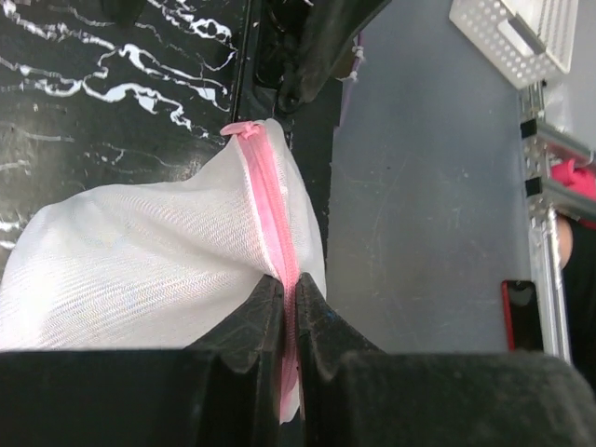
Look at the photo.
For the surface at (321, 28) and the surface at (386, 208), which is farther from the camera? The surface at (386, 208).
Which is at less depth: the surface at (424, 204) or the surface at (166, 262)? The surface at (166, 262).
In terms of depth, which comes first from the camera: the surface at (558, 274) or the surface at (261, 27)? The surface at (261, 27).
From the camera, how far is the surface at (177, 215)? Approximately 15.0 cm.
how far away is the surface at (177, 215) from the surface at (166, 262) Approximately 1.8 cm.
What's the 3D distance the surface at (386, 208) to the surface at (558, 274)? Approximately 34.4 cm.
